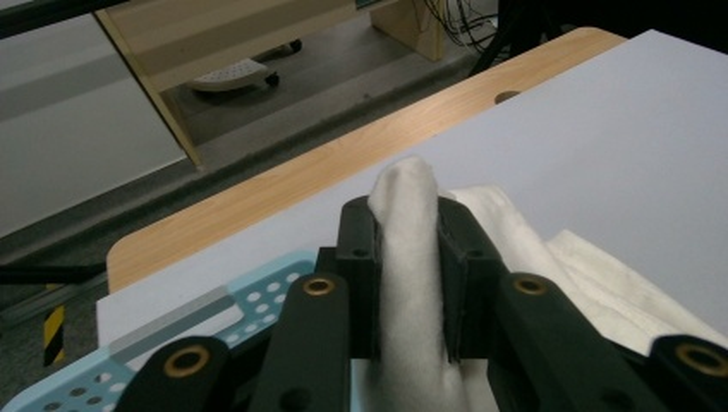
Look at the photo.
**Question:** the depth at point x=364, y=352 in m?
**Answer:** ~0.081 meters

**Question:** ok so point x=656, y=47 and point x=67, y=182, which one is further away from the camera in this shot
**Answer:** point x=67, y=182

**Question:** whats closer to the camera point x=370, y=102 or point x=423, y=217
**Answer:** point x=423, y=217

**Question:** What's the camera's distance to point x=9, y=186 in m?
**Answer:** ~1.159 meters

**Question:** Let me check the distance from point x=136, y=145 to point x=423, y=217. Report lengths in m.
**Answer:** ~1.451 meters

